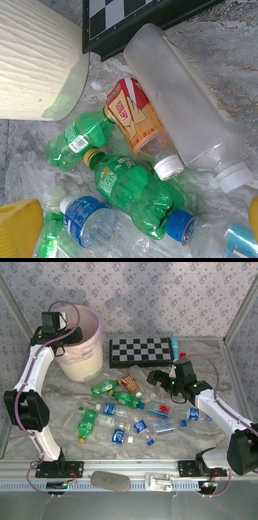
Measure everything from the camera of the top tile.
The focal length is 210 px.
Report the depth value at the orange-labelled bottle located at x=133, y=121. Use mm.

243 mm

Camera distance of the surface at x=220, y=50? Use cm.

23.6 cm

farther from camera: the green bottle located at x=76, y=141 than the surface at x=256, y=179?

yes

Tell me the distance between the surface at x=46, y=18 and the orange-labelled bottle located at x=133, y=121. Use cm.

25.8 cm

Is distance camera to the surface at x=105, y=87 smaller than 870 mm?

yes

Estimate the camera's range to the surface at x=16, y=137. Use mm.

635 mm

